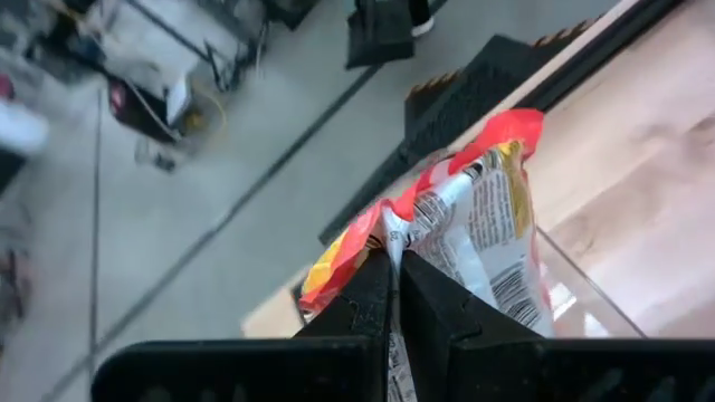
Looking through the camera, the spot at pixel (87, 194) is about 11 feet away.
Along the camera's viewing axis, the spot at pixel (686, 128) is 1 foot out.
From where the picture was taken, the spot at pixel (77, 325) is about 8 feet away.
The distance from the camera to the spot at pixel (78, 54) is 8 feet.
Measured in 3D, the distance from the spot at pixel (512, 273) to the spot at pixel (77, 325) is 10 feet.
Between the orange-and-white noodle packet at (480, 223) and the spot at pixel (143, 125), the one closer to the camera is the orange-and-white noodle packet at (480, 223).
